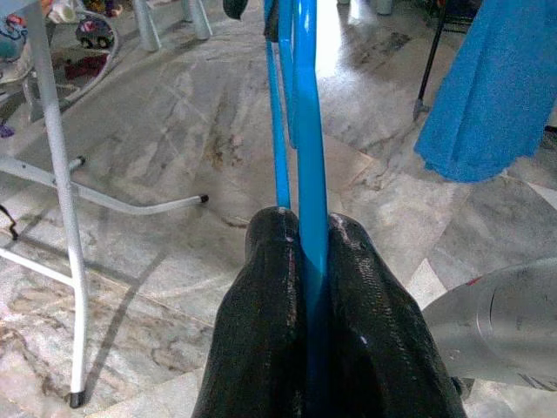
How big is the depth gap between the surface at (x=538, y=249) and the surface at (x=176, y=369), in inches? 6.4 inches
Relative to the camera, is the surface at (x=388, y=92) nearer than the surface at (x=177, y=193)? No
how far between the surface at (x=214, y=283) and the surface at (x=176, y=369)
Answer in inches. 8.6 inches
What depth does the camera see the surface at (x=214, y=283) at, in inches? 36.2 inches
